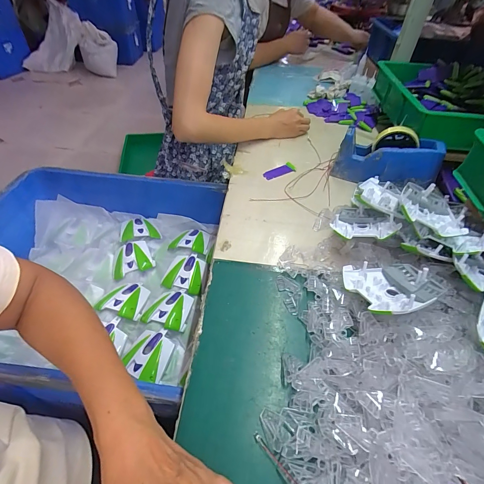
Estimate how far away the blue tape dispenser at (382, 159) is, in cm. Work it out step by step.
Edge pixels: (338, 151), (440, 169)
True size ≈ 21.6 cm
Apparent size = √((440 - 338)² + (169 - 151)²) = 104 px
Focal length ≈ 290 px
Depth = focal length × true size / apparent size = 290 × 21.6 / 104 = 60.2 cm
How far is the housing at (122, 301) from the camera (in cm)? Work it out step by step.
Edge pixels: (97, 302), (140, 315)
True size ≈ 9.4 cm
Apparent size = √((140 - 97)² + (315 - 302)²) = 45 px
Depth = focal length × true size / apparent size = 290 × 9.4 / 45 = 60.6 cm
